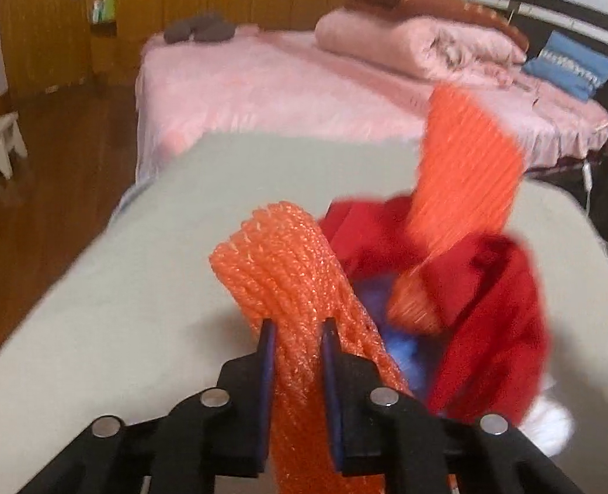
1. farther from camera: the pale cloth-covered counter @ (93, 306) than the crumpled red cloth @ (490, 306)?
yep
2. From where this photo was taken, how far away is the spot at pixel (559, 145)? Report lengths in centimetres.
100.7 cm
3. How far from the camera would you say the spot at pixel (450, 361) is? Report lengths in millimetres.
155 mm
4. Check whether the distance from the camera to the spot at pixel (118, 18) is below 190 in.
yep
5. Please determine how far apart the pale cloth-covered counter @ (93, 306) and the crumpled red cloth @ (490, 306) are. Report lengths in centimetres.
26.3 cm
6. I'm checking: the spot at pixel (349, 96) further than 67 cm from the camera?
yep
